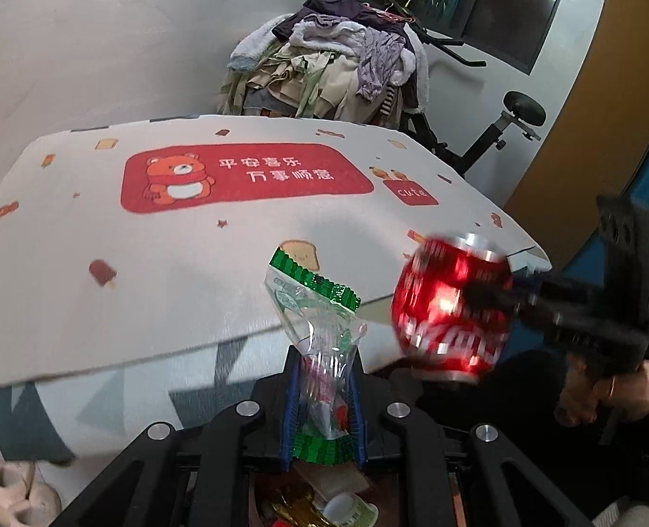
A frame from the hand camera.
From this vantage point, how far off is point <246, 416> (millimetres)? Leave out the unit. 72
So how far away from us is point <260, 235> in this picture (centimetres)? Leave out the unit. 31.5
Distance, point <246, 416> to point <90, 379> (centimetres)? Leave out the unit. 18.1
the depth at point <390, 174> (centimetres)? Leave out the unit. 53.2
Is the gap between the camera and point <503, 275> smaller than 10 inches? yes
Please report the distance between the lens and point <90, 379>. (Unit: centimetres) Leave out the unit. 15.6
